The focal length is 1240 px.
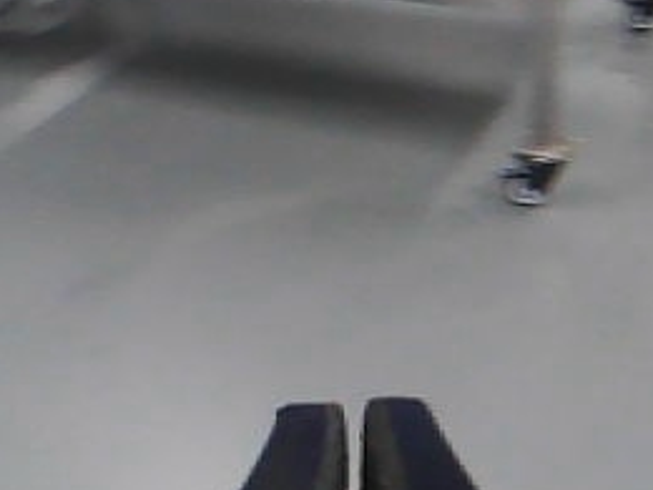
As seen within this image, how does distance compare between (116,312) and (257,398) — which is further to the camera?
(116,312)

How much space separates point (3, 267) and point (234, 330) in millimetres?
435

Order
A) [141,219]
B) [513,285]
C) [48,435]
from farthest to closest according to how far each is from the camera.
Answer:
[141,219], [513,285], [48,435]

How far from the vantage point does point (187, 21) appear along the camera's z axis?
277.2 cm

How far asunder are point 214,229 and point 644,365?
736mm

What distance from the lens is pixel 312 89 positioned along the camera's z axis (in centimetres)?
243.6

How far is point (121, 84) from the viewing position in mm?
2529

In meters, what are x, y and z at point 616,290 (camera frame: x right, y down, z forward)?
(0.422, 0.065, 1.803)

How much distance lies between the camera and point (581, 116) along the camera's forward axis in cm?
224.6

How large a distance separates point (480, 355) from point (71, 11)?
5.165 feet

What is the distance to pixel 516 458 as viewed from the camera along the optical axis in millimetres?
1537

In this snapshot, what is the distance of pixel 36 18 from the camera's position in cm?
285.6

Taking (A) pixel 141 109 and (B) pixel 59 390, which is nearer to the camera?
(B) pixel 59 390

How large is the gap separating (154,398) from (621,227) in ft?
2.534

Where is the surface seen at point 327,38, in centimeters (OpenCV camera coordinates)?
(0.2, -44.3, 263.4)

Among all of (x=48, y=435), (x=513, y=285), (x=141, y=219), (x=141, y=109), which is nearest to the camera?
(x=48, y=435)

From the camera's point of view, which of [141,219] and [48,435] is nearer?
[48,435]

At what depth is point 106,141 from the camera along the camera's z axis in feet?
7.609

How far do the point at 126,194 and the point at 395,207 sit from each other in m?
0.475

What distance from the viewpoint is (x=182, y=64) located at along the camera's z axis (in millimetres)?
2586

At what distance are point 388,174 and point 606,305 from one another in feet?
1.673

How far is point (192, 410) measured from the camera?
166.1cm

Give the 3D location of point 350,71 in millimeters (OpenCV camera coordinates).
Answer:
(48, -351, 2487)
